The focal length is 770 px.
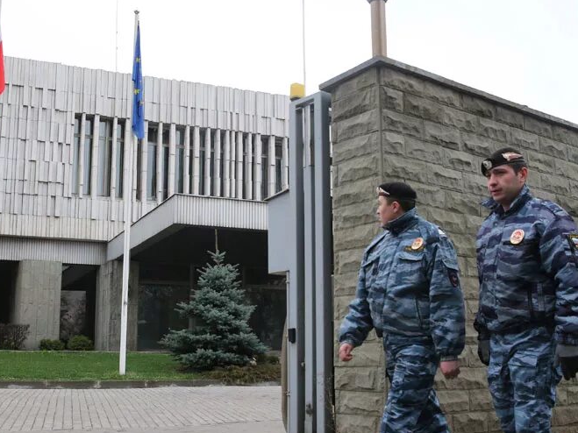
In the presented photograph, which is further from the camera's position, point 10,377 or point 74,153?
point 74,153

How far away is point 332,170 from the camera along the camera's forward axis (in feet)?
20.0

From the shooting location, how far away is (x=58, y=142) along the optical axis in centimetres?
2890

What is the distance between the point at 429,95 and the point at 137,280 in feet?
74.9

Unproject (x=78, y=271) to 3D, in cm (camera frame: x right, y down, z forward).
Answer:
(-917, 239, 3305)

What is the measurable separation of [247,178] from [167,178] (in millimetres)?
3370

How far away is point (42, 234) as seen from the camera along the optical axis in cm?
2838

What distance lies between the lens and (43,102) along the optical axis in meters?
28.9

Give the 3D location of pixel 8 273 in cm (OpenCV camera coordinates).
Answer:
(-1310, 264, 3527)

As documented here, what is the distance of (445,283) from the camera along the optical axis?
423 centimetres

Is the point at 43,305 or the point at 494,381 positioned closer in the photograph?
the point at 494,381

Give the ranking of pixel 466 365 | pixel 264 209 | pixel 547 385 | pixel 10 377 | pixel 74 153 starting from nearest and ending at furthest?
pixel 547 385 < pixel 466 365 < pixel 10 377 < pixel 264 209 < pixel 74 153

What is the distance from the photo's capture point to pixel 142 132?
1771 cm

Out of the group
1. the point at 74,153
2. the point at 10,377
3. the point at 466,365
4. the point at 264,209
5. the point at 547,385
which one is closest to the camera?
the point at 547,385

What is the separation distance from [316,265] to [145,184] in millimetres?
24487

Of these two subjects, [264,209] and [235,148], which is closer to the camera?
[264,209]

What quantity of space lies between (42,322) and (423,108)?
990 inches

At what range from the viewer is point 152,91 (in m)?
30.5

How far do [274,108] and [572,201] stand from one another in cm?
2629

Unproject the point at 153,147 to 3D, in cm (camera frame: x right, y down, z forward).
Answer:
(-545, -278, 3064)

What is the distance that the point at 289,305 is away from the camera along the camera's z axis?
6.36 metres

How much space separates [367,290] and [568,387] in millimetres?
2793

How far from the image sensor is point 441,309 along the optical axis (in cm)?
419
